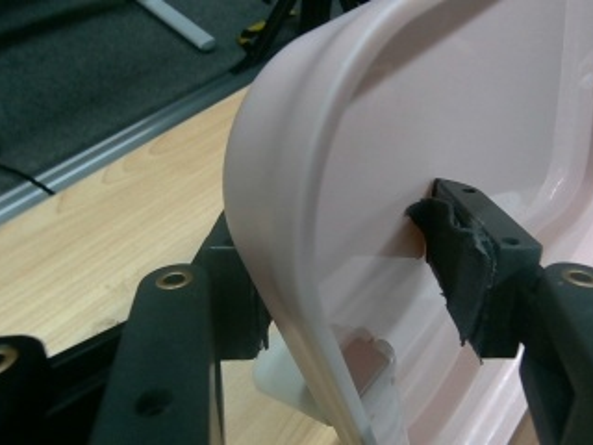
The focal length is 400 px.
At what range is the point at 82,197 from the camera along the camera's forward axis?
34.4 centimetres

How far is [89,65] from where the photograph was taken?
1393 millimetres

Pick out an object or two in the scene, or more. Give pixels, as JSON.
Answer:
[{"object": "lid", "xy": [492, 102]}]

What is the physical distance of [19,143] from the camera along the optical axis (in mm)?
1195

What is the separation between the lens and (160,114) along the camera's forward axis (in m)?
1.302

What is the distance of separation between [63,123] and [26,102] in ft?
0.471

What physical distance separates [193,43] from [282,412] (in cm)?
148.8

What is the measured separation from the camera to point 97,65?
4.581 ft

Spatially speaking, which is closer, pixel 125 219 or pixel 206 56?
pixel 125 219

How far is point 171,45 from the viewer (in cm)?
148.6

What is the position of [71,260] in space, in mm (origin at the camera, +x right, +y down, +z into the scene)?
(-167, 28, 313)

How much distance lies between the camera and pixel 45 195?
43.72 inches

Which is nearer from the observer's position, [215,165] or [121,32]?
[215,165]

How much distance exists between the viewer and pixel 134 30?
1.513m

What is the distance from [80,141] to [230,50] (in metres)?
0.622

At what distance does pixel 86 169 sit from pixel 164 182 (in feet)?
3.107

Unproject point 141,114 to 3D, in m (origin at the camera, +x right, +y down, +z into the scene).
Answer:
(-0.482, -0.340, 1.300)

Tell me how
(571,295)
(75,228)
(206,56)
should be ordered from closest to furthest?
1. (571,295)
2. (75,228)
3. (206,56)
